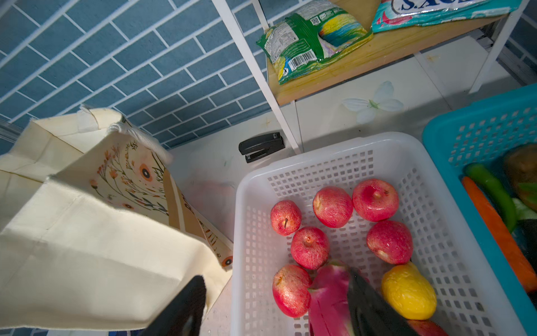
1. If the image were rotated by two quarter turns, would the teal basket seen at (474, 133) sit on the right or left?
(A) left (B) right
(A) left
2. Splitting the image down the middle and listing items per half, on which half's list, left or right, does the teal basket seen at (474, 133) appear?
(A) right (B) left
(A) right
